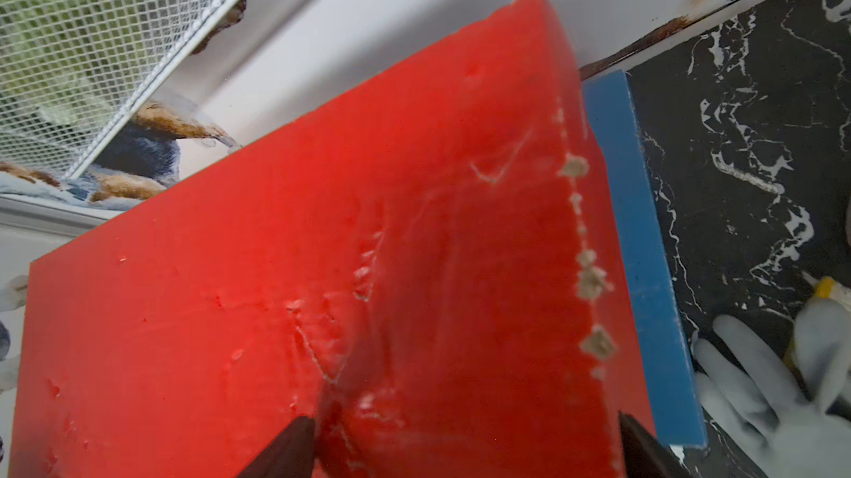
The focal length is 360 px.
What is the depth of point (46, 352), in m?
0.18
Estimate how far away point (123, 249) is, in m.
0.15
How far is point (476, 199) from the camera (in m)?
0.08
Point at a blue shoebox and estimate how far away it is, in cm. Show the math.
Location: (641, 238)
Endpoints: (603, 75), (683, 445)
Span in pixels = √((683 − 603)² + (445 − 75)²) = 379 px
Actual span ≈ 24.6 cm
Distance = focal length × actual span ÷ span in pixels = 360 × 24.6 ÷ 379 = 23.4 cm
